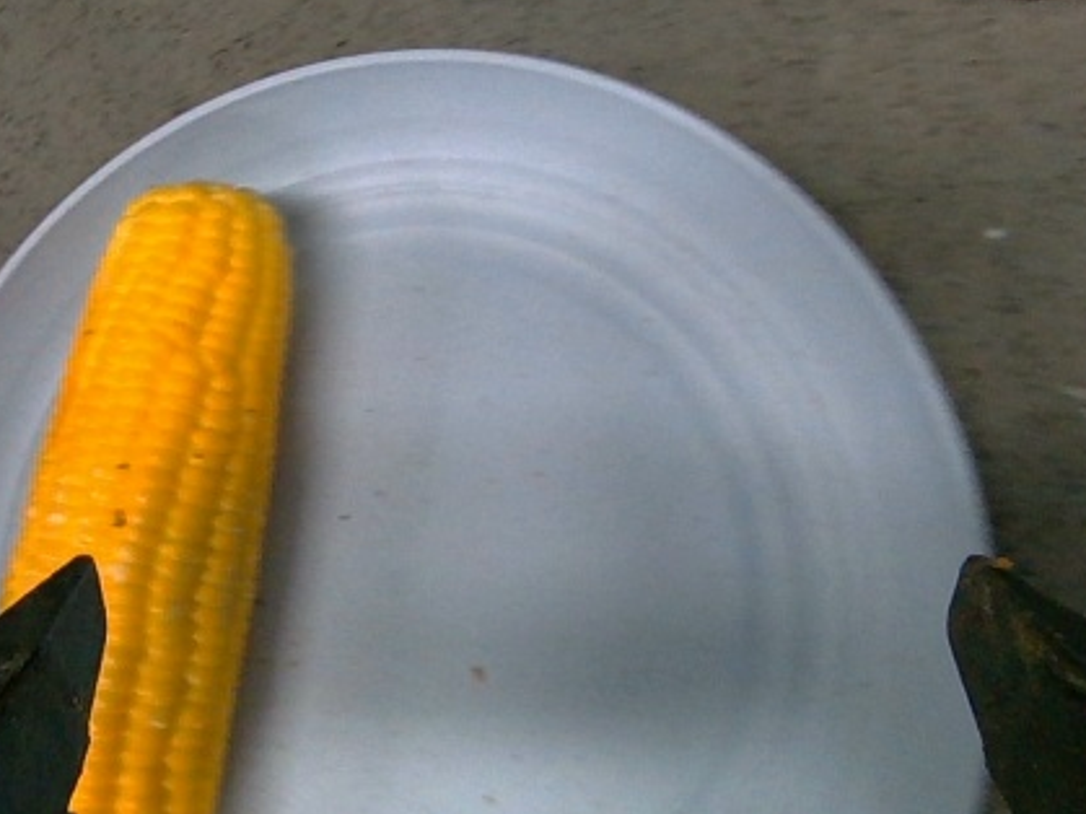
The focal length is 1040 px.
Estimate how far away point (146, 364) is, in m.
0.199
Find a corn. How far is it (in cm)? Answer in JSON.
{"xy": [151, 480], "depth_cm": 19.3}
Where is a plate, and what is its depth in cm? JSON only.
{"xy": [602, 688], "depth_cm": 20.2}
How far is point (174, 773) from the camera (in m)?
0.188
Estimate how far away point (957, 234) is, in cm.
21.2
